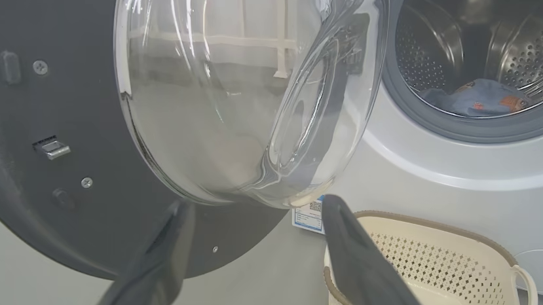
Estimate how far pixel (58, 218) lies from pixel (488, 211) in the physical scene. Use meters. 0.591 meters
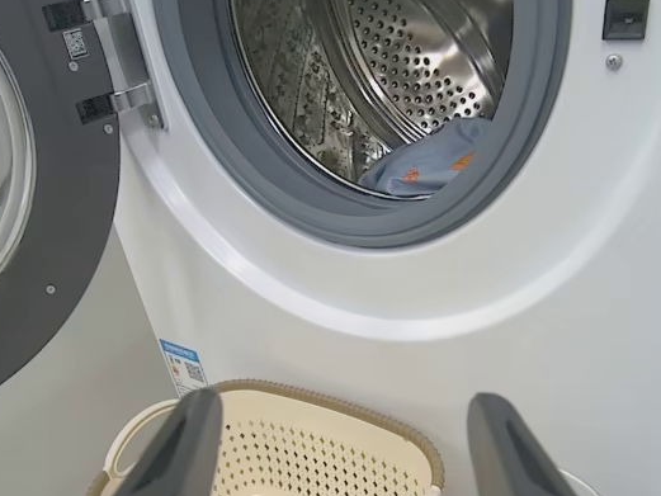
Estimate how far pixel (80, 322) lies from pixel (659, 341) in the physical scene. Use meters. 0.925 meters
